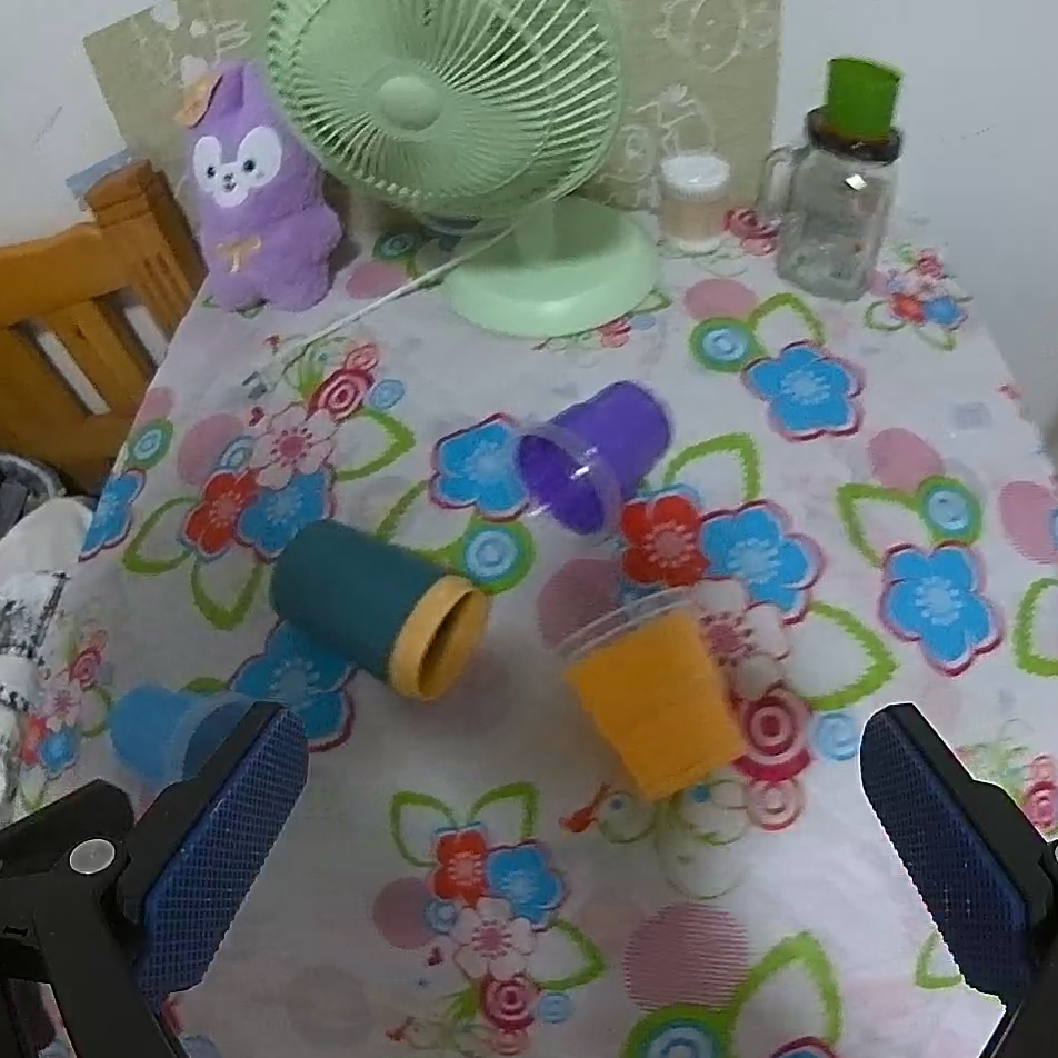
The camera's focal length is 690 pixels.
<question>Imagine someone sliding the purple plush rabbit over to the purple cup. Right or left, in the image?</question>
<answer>right</answer>
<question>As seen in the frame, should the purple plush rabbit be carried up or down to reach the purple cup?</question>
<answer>down</answer>
